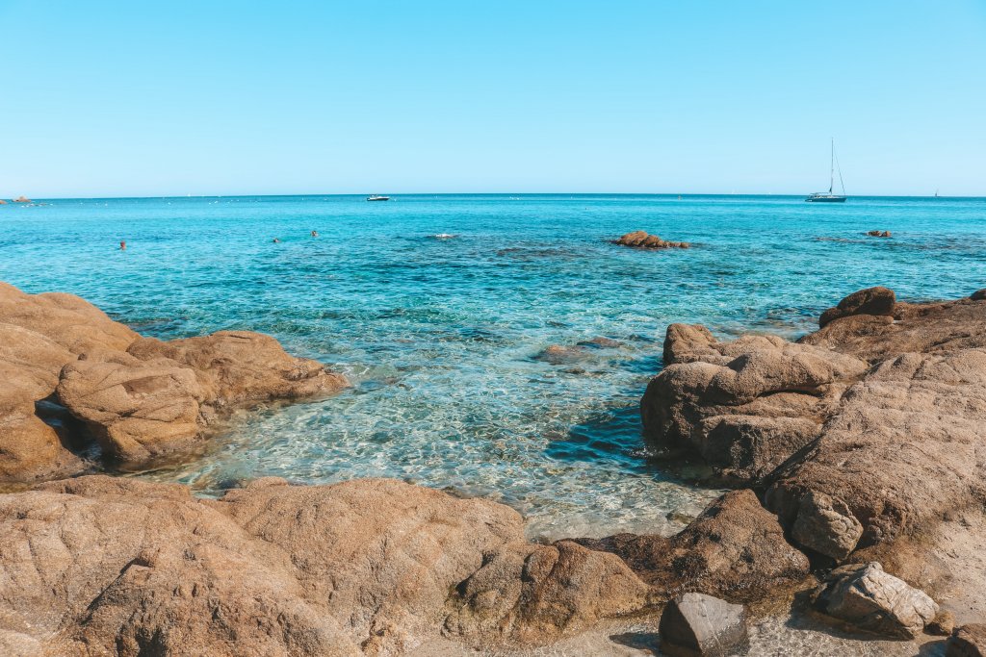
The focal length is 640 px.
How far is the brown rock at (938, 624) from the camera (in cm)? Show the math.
Endpoints: (925, 627), (955, 627)
Actual size ≈ 28.4 cm
Apparent size = 955 − 925 = 30 px
Distance = focal length × actual size / apparent size = 640 × 28.4 / 30 = 605.9 cm
